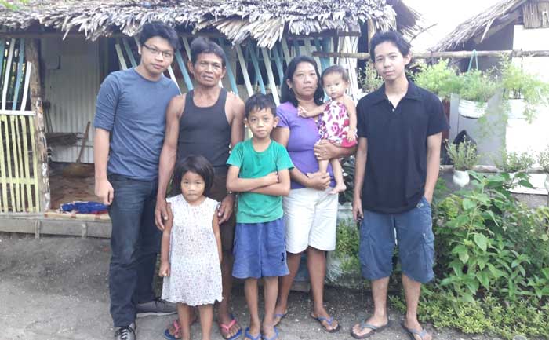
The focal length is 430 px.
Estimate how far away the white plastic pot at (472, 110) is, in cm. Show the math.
Endpoints: (458, 107), (485, 111)
True span ≈ 22.7 cm
Span in the image = √((485 - 458)² + (111 - 107)²) = 27 px
Depth = focal length × true span / span in the image = 430 × 22.7 / 27 = 361.5 cm
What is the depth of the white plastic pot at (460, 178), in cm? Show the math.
Endpoints: (461, 170), (461, 187)
True span ≈ 13.9 cm
Span in the image = 187 - 170 = 17 px
Depth = focal length × true span / span in the image = 430 × 13.9 / 17 = 351.6 cm
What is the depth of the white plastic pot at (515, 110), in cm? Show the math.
Endpoints: (516, 98), (516, 119)
True span ≈ 16.3 cm
Span in the image = 119 - 98 = 21 px
Depth = focal length × true span / span in the image = 430 × 16.3 / 21 = 333.8 cm
